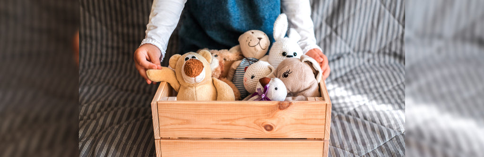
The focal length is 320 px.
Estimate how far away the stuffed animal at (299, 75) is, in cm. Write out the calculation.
Endpoints: (269, 75), (321, 75)
Real size ≈ 11.9 cm
Size in the image = 321 − 269 = 52 px
Distance = focal length × real size ÷ size in the image = 320 × 11.9 ÷ 52 = 73.2 cm
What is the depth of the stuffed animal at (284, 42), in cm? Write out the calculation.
Endpoints: (279, 14), (279, 64)
Real size ≈ 13.4 cm
Size in the image = 64 − 14 = 50 px
Distance = focal length × real size ÷ size in the image = 320 × 13.4 ÷ 50 = 85.8 cm
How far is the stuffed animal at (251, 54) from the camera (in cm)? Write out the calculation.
Endpoints: (266, 34), (241, 98)
Real size ≈ 19.3 cm
Size in the image = √((266 − 241)² + (98 − 34)²) = 69 px
Distance = focal length × real size ÷ size in the image = 320 × 19.3 ÷ 69 = 89.5 cm
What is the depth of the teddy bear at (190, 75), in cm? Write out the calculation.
Endpoints: (146, 71), (235, 99)
Real size ≈ 21.9 cm
Size in the image = √((235 − 146)² + (99 − 71)²) = 93 px
Distance = focal length × real size ÷ size in the image = 320 × 21.9 ÷ 93 = 75.4 cm
